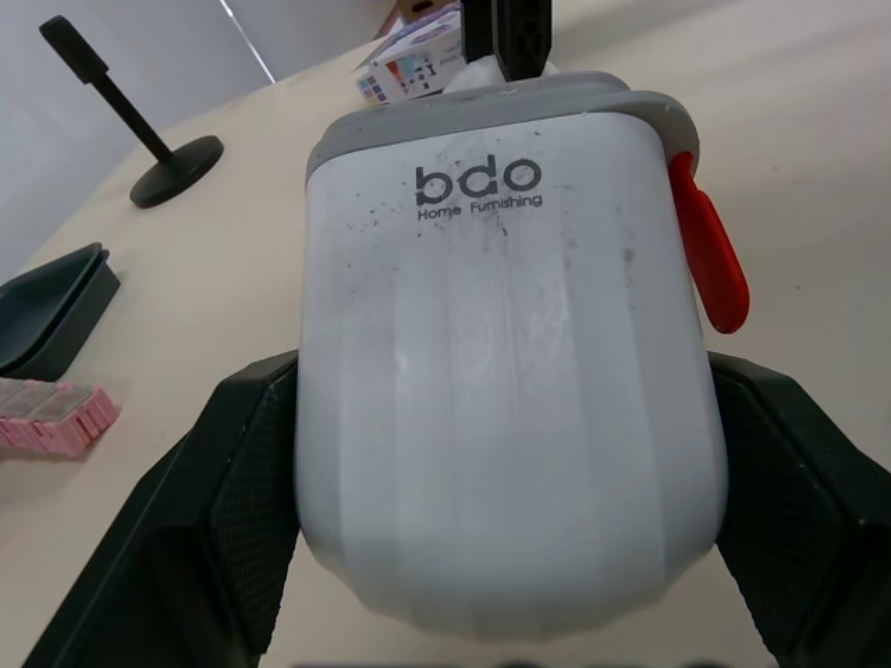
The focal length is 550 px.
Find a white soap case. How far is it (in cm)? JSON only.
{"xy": [504, 306], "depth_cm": 7.2}
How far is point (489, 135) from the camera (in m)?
0.09
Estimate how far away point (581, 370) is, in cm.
6.8
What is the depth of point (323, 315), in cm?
8.1
